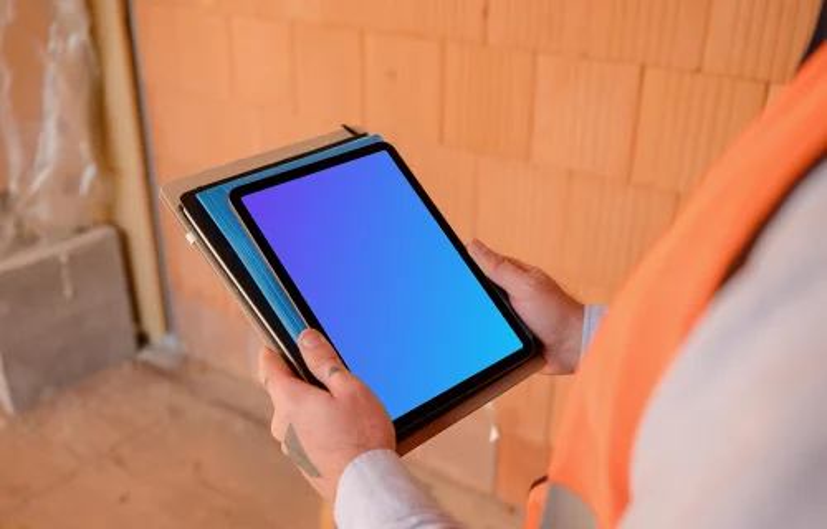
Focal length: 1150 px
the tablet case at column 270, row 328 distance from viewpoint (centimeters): 90.2
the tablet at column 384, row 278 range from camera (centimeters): 98.7
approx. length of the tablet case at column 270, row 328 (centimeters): 29.8
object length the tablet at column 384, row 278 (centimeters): 25.0
